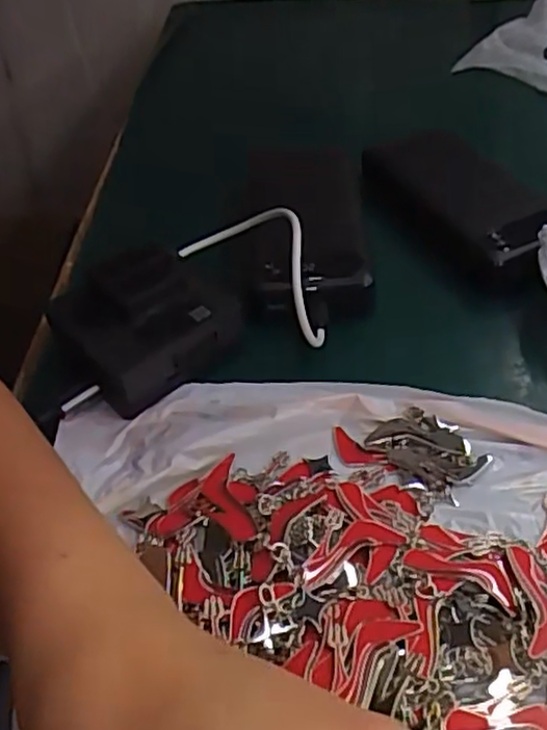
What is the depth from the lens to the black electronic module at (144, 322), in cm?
36.6
